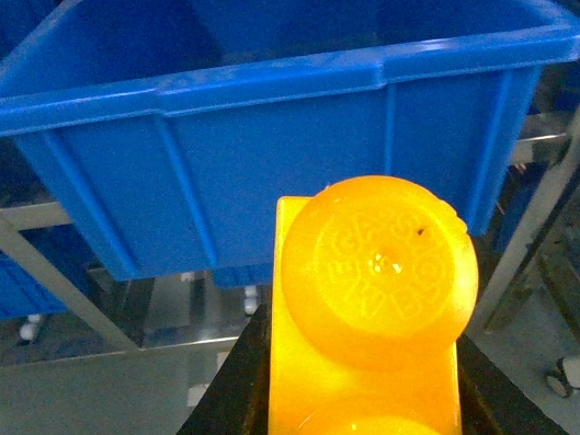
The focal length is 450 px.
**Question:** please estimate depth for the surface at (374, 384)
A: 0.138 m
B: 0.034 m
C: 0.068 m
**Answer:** C

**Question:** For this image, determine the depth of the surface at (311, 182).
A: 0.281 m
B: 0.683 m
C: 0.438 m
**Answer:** A

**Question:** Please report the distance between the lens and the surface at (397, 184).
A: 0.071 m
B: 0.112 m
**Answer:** A

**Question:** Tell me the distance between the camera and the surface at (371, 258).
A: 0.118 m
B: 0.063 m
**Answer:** B

